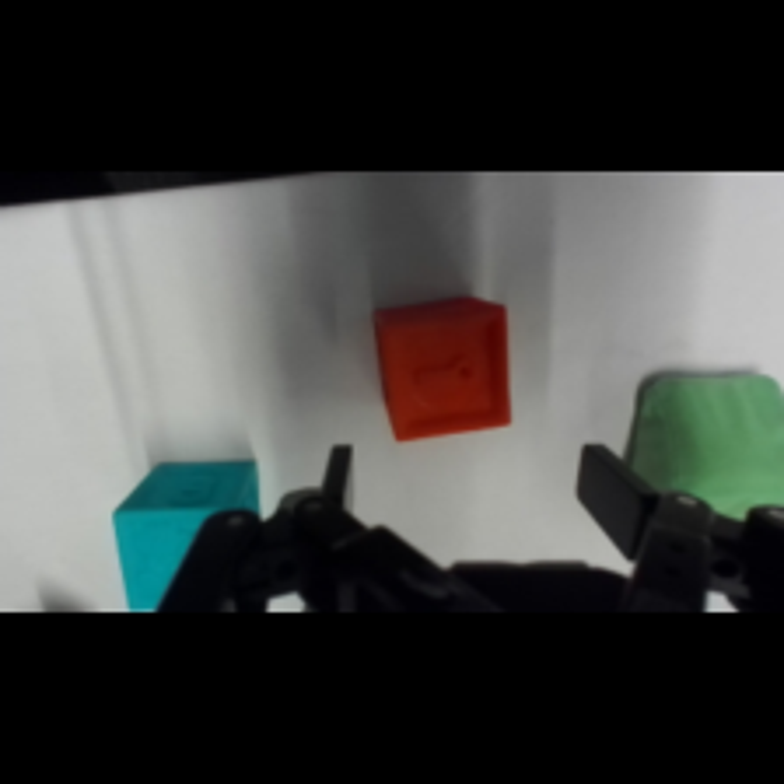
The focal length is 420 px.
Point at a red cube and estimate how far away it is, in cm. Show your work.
Pixel: (446, 365)
Opposite edges: (384, 376), (506, 358)
Size in the image = √((506 - 384)² + (376 - 358)²) = 123 px
True size ≈ 5.5 cm
Depth = focal length · true size / size in the image = 420 · 5.5 / 123 = 18.8 cm
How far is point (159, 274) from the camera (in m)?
0.216
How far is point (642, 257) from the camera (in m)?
0.234
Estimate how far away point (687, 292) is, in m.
0.242
